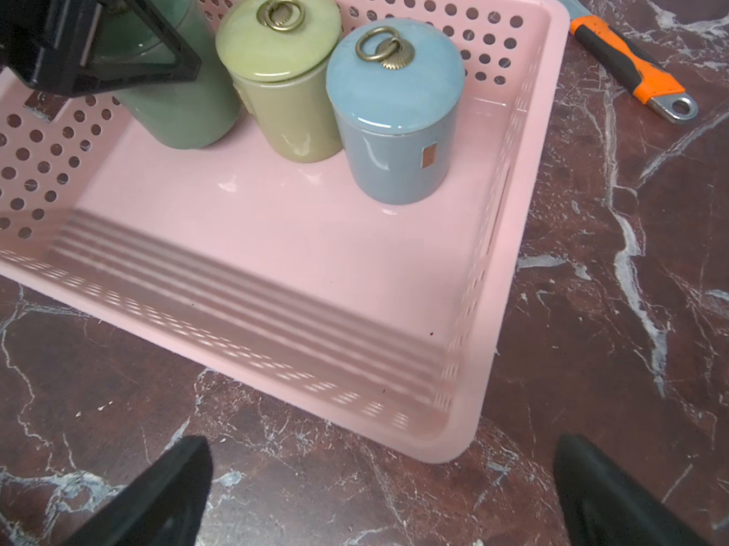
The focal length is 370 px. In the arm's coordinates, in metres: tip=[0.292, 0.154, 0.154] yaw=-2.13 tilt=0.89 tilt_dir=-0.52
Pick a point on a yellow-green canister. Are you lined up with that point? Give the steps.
Yellow-green canister: pixel (280, 72)
Spot straight below the gripper: (389, 442)
Offset right in the image ≈ -0.063 m
Offset up in the image ≈ 0.182 m
Image right, in the arm's axes = (cos(yaw), sin(yaw)) = (cos(-2.13), sin(-2.13)) = (-0.531, -0.848)
Image up, in the arm's axes = (-sin(yaw), cos(yaw)) = (0.848, -0.531)
Move = offset right × image right + offset up × image up = -0.063 × (-0.531, -0.848) + 0.182 × (0.848, -0.531) = (0.188, -0.043) m
Goal = tip + move = (0.292, 0.154) + (0.188, -0.043) = (0.480, 0.111) m
Distance to move = √(0.188² + (-0.043)²) = 0.193 m
Lined up (within 0.02 m)? 0.193 ≥ 0.02, so no
